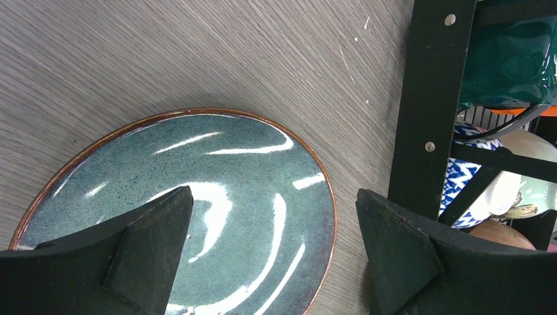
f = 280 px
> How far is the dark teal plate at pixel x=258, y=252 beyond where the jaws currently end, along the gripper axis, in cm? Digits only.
0.8
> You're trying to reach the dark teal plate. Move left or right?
left
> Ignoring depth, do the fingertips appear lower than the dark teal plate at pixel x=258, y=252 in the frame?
no
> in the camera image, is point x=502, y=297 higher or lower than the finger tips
lower
